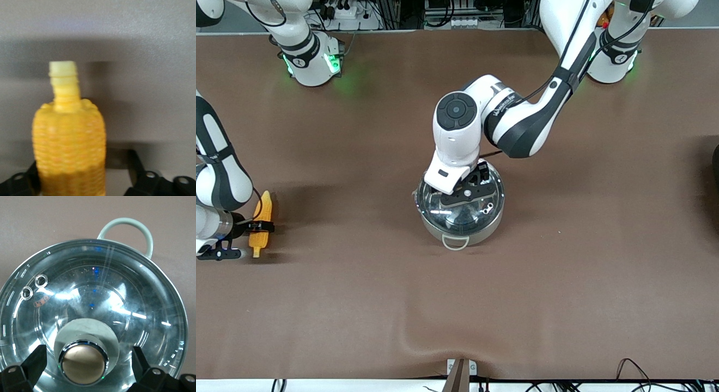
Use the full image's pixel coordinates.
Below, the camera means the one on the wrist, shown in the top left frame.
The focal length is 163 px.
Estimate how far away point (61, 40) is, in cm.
12.2
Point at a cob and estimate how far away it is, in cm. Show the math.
Position in the image: (69, 150)
Edges: (32, 128), (105, 128)
Size in pixels = 105 - 32 = 73 px
Real size ≈ 4.9 cm
Depth = focal length · real size / size in pixels = 163 · 4.9 / 73 = 10.9 cm
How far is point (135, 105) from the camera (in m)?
0.13
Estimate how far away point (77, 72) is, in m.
0.13
